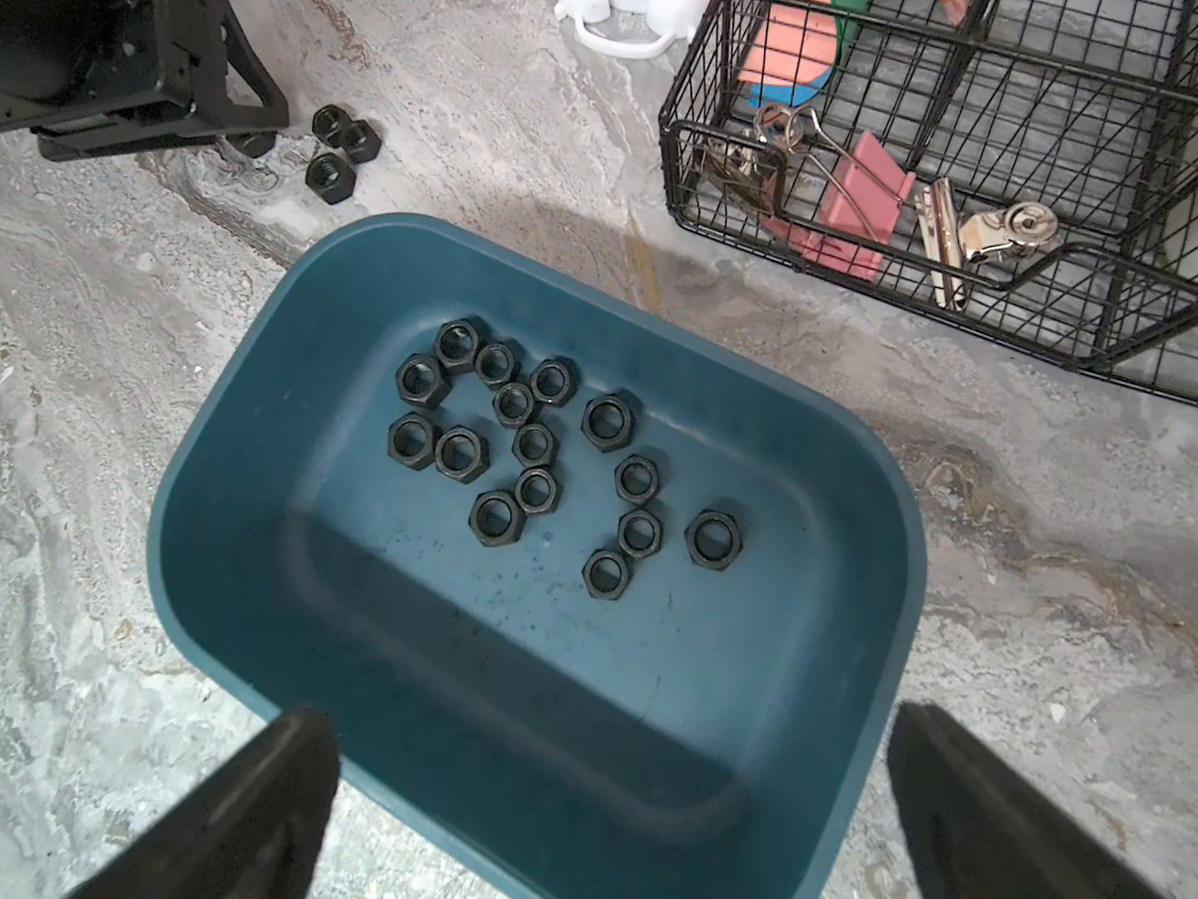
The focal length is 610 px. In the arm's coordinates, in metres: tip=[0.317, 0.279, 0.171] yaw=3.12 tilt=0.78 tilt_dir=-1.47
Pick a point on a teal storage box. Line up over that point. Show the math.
Teal storage box: at (907, 530)
Spot straight below the gripper: (671, 655)
Offset right in the image ≈ 0.075 m
Offset up in the image ≈ 0.039 m
Image right, in the arm's axes = (cos(yaw), sin(yaw)) = (cos(3.12), sin(3.12)) = (-1.000, 0.022)
Image up, in the arm's axes = (-sin(yaw), cos(yaw)) = (-0.022, -1.000)
Move = offset right · image right + offset up · image up = 0.075 · (-1.000, 0.022) + 0.039 · (-0.022, -1.000) = (-0.076, -0.037) m
New position = tip + move = (0.317, 0.279) + (-0.076, -0.037) = (0.241, 0.242) m
Distance to move = √((-0.076)² + (-0.037)²) = 0.085 m
Already lined up (within 0.02 m)? 0.085 ≥ 0.02, so no
